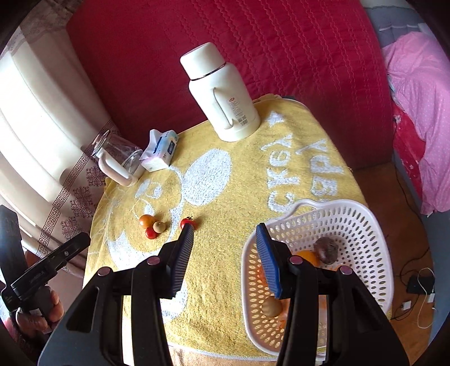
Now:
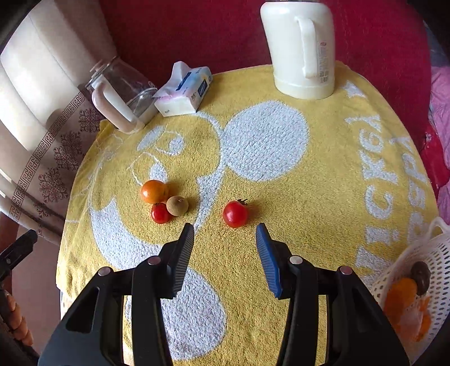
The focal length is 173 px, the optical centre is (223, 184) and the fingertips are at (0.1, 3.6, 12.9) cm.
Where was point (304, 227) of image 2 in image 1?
[225, 226]
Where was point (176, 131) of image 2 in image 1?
[157, 182]
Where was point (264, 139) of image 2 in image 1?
[204, 178]
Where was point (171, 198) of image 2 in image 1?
[155, 222]
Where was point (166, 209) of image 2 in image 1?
[153, 230]
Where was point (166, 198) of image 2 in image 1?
[153, 223]
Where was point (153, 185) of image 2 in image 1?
[145, 217]
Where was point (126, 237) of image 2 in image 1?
[133, 252]
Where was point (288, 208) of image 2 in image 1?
[216, 217]
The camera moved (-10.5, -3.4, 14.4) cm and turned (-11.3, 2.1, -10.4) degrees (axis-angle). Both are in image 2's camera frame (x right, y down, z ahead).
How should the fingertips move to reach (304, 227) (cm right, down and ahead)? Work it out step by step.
In image 1: (225, 226)
Lens distortion: too large to triangulate
Estimated depth ≈ 17.2 cm
Right of the camera ≈ 9.0 cm
Down from the camera ≈ 4.7 cm
From the fingertips = (right, down, depth) - fingertips = (9.0, 4.7, 17.2) - (0.1, 3.6, 12.9) = (8.9, 1.1, 4.3) cm
Is that point where the fingertips would close? no
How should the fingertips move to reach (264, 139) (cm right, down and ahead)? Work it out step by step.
In image 1: (204, 178)
Lens distortion: small
Corrected for the turn = (204, 178) rotated by (11.3, -2.1, 10.4) degrees = (202, 139)
Shift in x = 202 - 264 = -62 px
Pixels from centre = 202 - 223 = -21 px
Depth = (focal length * move right - pixels from centre * move ahead) / shift = (173 * (-10.5) - (-21) * 14.4) / (-62) = (-1816.5 - (-302.4)) / (-62) = -1514.1 / (-62) = 24.4 cm
Right of the camera ≈ 6.2 cm
Down from the camera ≈ -6.7 cm
From the fingertips = (right, down, depth) - fingertips = (6.2, -6.7, 24.4) - (0.1, 3.6, 12.9) = (6.1, -10.3, 11.5) cm
Is that point where the fingertips would close? no
